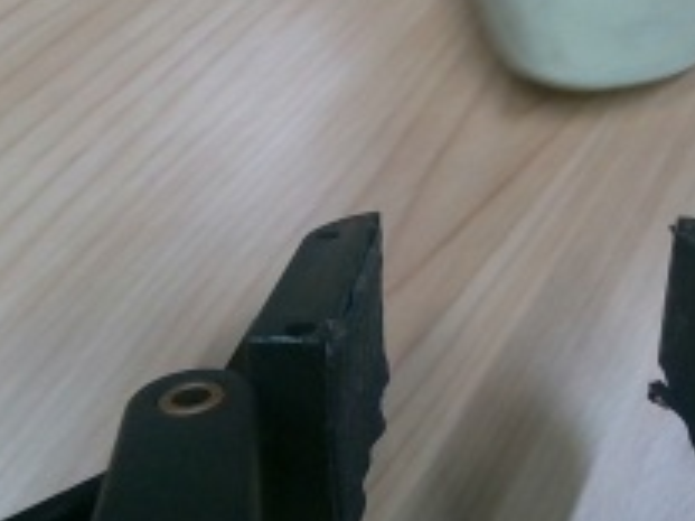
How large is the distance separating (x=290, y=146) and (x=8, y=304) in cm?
5.3

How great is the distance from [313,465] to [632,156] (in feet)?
0.34

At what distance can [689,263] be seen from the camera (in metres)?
0.09

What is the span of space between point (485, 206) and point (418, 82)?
3.2 centimetres

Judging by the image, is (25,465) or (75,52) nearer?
(25,465)

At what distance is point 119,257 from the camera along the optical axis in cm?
12.7

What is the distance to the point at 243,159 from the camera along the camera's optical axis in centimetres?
13.8

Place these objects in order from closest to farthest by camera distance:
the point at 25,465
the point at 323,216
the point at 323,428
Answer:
the point at 323,428 → the point at 25,465 → the point at 323,216

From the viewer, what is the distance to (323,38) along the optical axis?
0.503 feet

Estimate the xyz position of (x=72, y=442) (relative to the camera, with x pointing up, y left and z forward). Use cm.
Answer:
(-2.6, 3.9, 11.3)

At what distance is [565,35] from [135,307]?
102 millimetres

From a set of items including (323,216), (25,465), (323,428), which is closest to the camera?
(323,428)

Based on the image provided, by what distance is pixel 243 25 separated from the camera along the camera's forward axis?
15.3 cm

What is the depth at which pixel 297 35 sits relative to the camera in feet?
0.50

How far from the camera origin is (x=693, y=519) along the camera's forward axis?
11.0 cm

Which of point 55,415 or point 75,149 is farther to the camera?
point 75,149

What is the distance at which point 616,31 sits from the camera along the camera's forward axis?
0.16 metres

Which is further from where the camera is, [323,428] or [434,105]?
[434,105]

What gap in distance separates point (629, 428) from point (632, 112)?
0.229ft

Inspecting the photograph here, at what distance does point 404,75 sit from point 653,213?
0.06 m

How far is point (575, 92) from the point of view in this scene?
0.15 meters

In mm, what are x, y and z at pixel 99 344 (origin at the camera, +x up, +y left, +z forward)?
(-13, 38, 120)

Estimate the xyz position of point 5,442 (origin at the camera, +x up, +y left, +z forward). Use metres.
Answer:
(-0.026, 0.048, 0.113)
